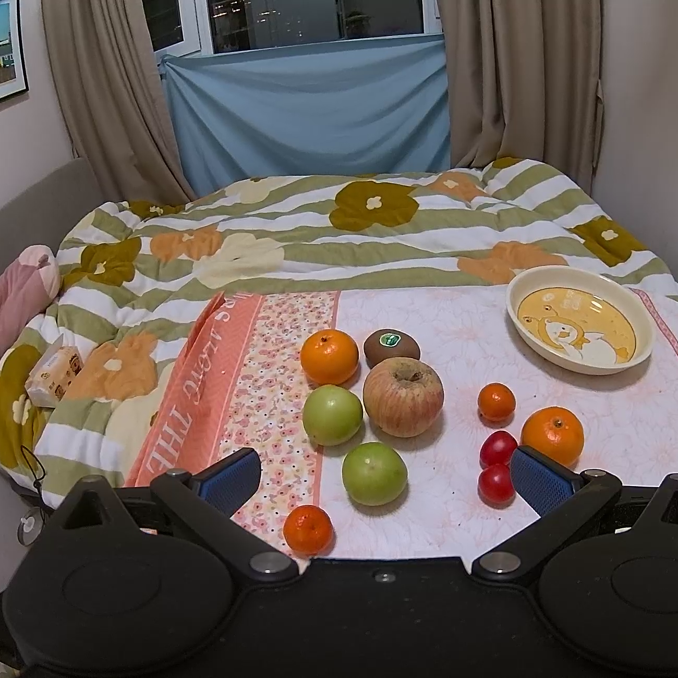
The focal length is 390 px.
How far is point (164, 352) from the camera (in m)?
0.767
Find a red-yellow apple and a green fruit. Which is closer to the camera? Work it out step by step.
Red-yellow apple: at (402, 389), depth ≈ 32.3 cm
Green fruit: at (373, 467), depth ≈ 29.3 cm
Compare the depths: 29.3 < 32.3
Answer: green fruit
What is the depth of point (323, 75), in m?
1.224
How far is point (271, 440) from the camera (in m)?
0.365
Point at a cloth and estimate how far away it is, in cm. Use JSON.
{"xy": [347, 107], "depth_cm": 133.1}
